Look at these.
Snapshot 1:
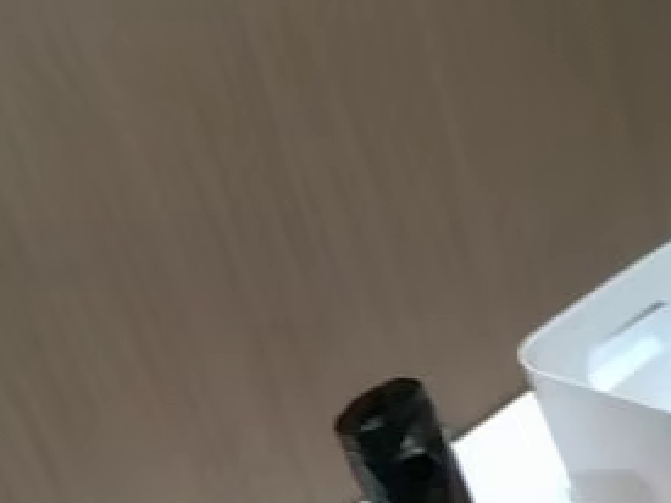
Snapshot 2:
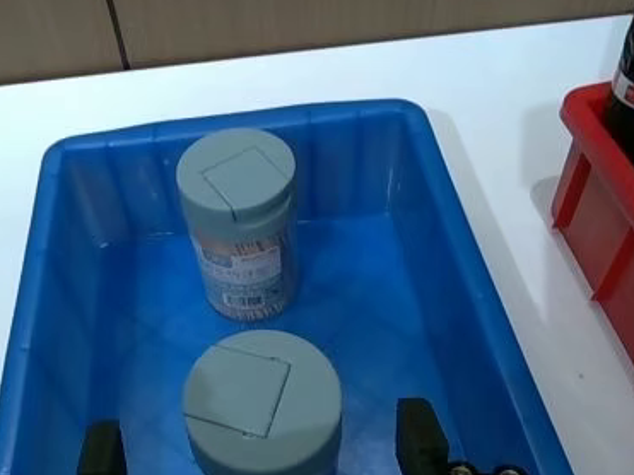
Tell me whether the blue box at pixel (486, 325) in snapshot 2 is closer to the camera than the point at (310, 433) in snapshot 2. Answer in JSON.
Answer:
{"estimate": false}
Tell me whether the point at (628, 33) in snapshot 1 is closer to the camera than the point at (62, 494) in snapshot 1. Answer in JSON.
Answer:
{"estimate": false}
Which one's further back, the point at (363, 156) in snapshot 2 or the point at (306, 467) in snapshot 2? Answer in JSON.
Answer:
{"estimate": "point at (363, 156) in snapshot 2"}
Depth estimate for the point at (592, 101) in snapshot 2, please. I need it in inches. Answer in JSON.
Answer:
{"estimate_in": 12.2}
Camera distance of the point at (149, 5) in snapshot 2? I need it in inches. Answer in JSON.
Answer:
{"estimate_in": 16.5}
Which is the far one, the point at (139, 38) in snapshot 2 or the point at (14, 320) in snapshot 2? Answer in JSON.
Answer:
{"estimate": "point at (139, 38) in snapshot 2"}
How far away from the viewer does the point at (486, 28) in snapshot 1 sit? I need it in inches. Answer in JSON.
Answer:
{"estimate_in": 24.9}
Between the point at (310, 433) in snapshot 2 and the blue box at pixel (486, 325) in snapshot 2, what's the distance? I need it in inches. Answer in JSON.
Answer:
{"estimate_in": 3.1}
